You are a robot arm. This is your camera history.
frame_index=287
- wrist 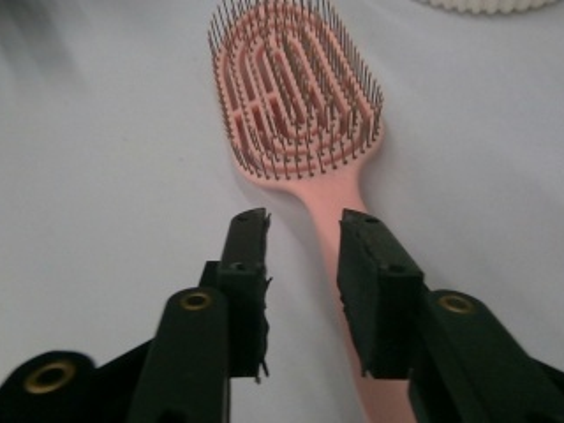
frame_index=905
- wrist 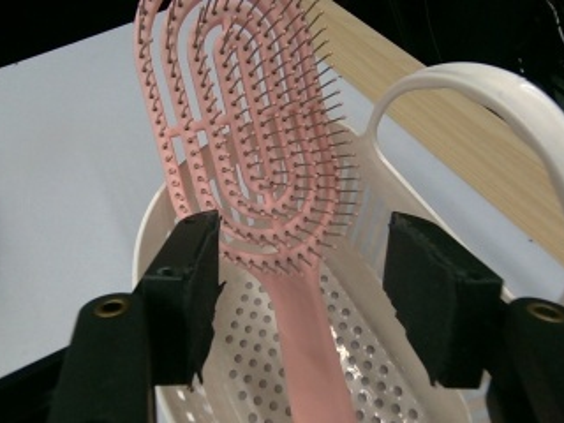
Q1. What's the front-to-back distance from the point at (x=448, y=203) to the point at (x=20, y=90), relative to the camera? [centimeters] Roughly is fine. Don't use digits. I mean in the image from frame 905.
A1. Nine centimetres

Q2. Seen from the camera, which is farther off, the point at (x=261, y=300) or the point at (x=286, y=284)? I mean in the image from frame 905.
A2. The point at (x=261, y=300)

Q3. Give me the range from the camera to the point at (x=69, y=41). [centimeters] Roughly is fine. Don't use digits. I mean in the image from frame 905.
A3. Forty-three centimetres

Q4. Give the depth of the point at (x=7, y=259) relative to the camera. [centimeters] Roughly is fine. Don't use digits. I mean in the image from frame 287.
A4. Eighteen centimetres

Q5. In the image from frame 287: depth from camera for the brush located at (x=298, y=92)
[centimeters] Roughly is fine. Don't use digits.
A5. Nineteen centimetres

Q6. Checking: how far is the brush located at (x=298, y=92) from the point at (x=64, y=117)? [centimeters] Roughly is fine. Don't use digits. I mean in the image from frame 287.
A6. Fifteen centimetres

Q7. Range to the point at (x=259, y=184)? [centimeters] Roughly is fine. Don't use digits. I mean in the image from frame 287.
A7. Seventeen centimetres

